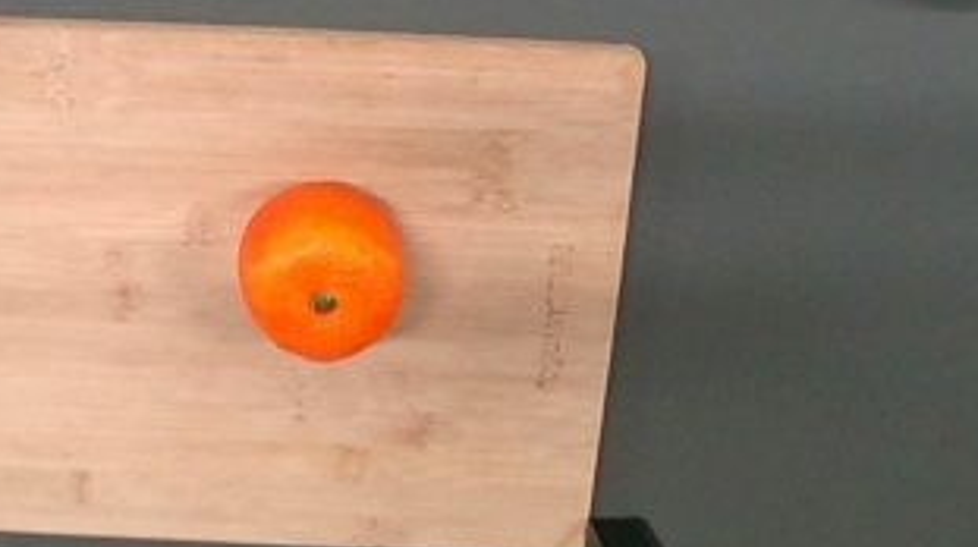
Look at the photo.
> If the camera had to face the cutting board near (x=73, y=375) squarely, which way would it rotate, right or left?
Left
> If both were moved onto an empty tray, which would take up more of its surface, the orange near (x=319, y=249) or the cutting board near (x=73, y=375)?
The cutting board
